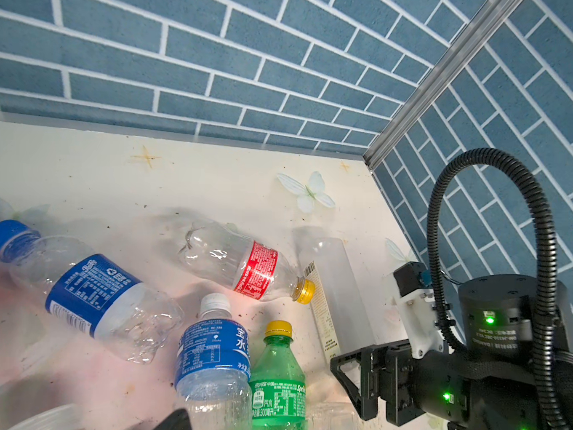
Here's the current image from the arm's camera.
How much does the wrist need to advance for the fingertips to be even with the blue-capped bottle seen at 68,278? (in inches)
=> 5.3
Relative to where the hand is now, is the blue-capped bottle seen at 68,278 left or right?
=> left
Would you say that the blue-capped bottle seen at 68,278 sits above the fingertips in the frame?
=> yes
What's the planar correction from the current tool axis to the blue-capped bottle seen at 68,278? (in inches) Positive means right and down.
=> [-8.0, 1.1]
